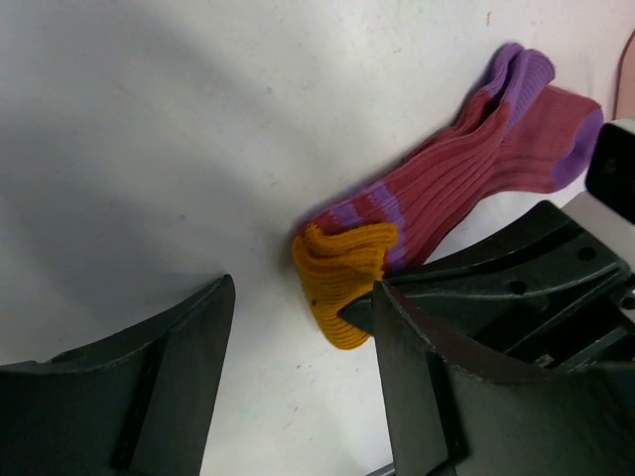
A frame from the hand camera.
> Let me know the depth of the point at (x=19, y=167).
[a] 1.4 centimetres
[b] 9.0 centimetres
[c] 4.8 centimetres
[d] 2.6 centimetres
[b]
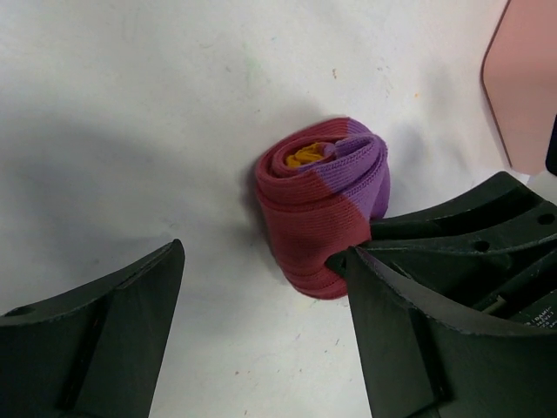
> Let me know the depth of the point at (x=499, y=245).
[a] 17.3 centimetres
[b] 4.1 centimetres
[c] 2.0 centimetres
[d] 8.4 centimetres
[a]
